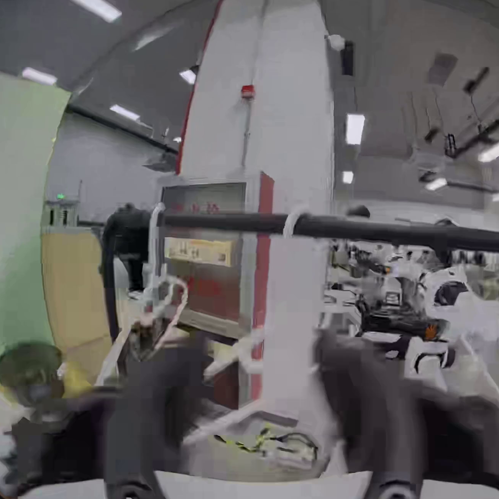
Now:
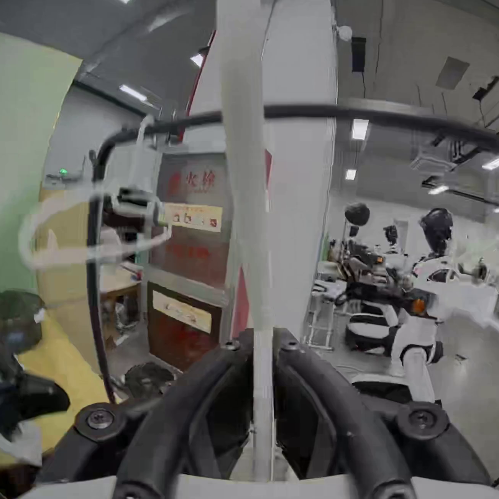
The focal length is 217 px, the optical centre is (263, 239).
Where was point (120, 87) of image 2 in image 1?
[111, 107]
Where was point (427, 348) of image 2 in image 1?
[441, 355]
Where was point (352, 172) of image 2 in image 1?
[348, 175]
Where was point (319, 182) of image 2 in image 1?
[324, 205]
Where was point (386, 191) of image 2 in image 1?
[384, 191]
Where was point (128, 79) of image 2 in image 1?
[118, 99]
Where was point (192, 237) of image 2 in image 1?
[201, 271]
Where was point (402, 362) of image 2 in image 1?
[417, 368]
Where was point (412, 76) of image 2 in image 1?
[402, 74]
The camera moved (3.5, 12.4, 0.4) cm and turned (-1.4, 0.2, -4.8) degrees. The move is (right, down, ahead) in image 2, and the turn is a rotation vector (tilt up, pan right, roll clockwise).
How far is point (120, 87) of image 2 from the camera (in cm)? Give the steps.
Match in image 1: (111, 107)
Lens distortion: too large to triangulate
Estimated depth ≈ 332.3 cm
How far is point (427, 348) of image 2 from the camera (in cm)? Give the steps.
Match in image 1: (441, 355)
Lens distortion: too large to triangulate
Estimated depth ≈ 85.8 cm
